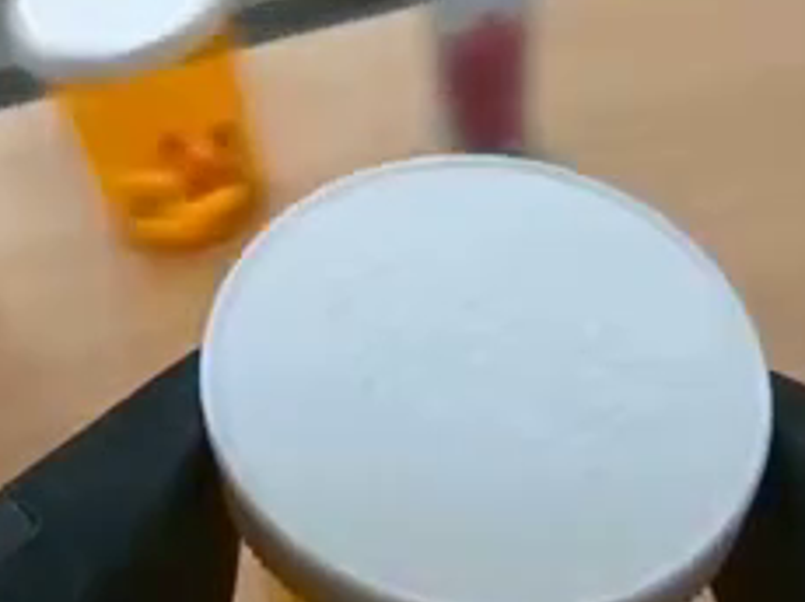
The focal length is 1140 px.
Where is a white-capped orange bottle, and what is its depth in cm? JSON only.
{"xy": [477, 435], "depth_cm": 8.6}
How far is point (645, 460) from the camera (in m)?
0.084
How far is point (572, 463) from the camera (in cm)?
8.5
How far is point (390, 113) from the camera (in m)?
0.296
